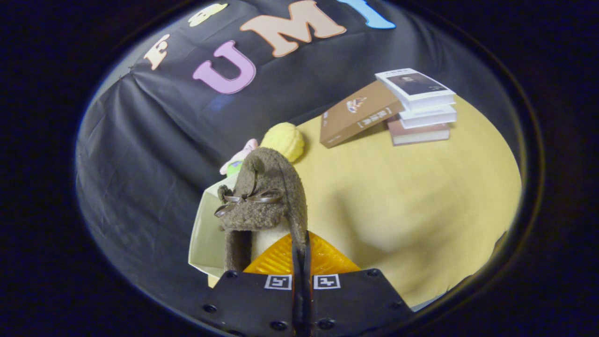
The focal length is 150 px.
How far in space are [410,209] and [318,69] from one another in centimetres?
70.0

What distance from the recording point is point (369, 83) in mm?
556

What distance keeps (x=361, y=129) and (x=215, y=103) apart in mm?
748

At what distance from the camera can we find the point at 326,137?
44.6 cm

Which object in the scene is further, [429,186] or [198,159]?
[198,159]

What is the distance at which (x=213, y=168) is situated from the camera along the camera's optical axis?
2.864 feet

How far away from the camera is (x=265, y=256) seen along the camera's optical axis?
0.315 ft

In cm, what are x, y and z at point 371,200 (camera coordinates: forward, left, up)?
(31.7, -15.4, -6.7)

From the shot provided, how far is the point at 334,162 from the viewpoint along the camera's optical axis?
0.431m

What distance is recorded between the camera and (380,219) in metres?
0.284

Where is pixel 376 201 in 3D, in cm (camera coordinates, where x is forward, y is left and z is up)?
(31.0, -16.2, -7.0)

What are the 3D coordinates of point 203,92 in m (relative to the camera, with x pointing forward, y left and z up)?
(0.584, 0.540, 0.507)

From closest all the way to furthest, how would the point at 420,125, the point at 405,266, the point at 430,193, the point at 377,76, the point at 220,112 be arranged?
the point at 405,266
the point at 430,193
the point at 420,125
the point at 377,76
the point at 220,112

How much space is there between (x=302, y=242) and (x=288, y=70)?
0.740 m

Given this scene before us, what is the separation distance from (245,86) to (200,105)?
303 millimetres

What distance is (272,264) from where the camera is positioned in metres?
0.087

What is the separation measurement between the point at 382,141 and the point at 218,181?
94.8cm

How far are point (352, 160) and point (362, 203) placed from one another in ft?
0.465

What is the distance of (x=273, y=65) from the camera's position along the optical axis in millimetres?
513

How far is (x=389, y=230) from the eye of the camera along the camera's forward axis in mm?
263

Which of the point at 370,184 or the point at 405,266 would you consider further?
the point at 370,184

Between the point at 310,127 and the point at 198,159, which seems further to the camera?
the point at 198,159

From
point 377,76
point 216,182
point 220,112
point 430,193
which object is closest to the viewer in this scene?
point 430,193
